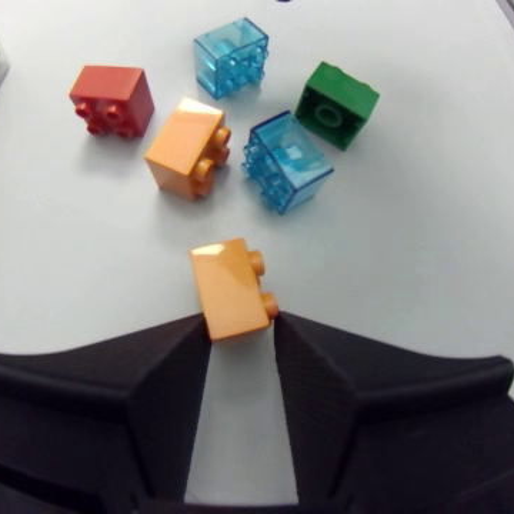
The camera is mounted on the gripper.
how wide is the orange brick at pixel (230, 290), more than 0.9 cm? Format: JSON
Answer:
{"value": true}
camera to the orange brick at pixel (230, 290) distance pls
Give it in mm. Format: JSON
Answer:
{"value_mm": 98}
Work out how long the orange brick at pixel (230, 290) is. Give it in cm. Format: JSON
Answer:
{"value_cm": 2.9}
